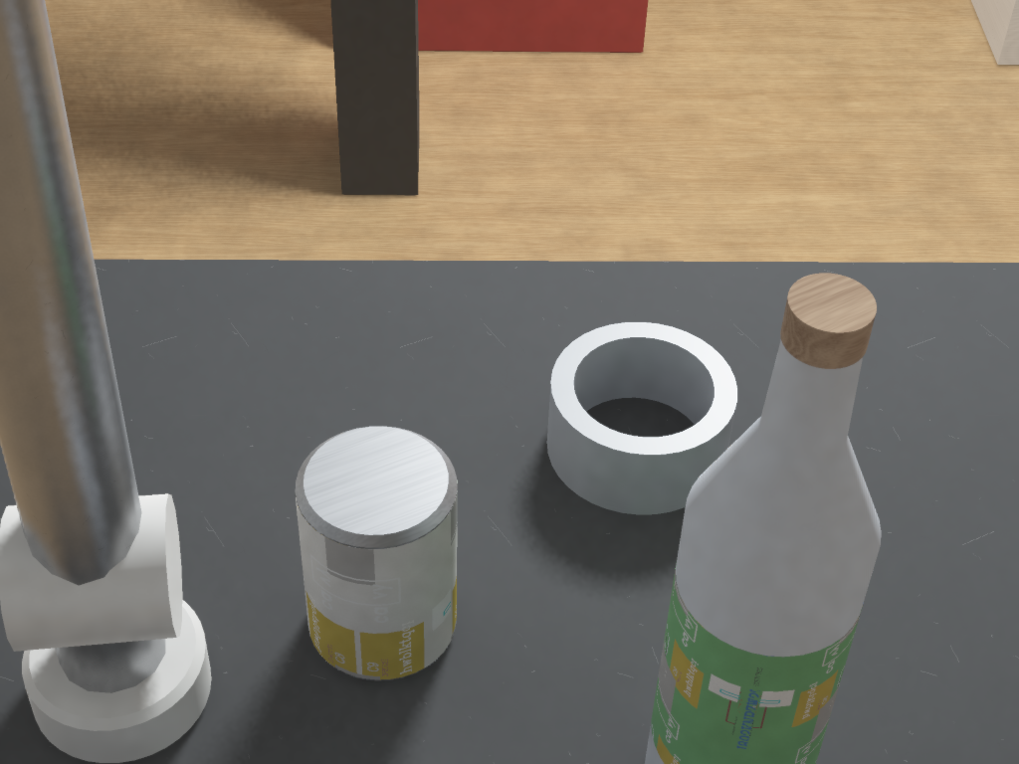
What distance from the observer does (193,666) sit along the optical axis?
0.762 m

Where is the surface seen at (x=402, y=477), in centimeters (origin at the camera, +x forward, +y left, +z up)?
(74.7, 4.9, -4.3)

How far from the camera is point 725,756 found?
27.05 inches

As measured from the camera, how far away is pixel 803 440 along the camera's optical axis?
22.82 inches

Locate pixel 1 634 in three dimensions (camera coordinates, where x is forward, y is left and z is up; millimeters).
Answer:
(813, 252, -125)

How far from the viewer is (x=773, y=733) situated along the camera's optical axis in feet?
2.205

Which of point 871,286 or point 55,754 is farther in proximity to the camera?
point 871,286

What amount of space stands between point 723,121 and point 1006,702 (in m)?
1.630

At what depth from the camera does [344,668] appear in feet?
2.604

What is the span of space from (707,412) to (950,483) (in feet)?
0.458

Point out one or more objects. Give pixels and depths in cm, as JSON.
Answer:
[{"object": "can", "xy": [378, 551], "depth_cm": 72.4}]

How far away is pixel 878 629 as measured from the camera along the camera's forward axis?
829 mm

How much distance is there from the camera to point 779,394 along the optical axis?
57.5 cm

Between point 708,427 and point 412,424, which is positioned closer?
point 708,427

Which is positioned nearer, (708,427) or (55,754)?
(55,754)

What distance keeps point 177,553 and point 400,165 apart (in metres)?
1.461

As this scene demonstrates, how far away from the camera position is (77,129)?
89.98 inches

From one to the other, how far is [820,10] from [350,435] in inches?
77.61
